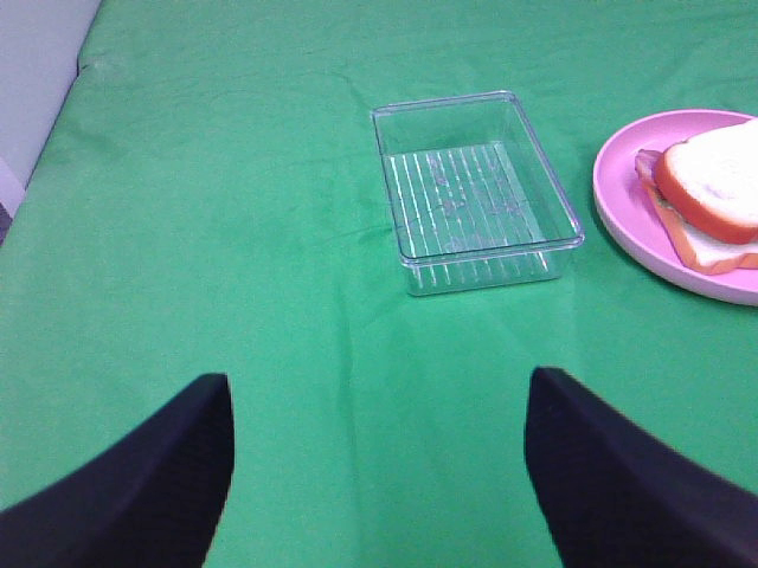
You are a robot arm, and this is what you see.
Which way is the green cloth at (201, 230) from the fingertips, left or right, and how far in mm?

Around 145 mm left.

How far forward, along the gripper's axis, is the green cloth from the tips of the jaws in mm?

That'd be 381 mm.

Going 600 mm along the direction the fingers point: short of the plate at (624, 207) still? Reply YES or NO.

NO

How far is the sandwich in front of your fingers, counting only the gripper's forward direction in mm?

It's 334 mm.

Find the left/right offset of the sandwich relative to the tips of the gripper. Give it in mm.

250 mm right, roughly.

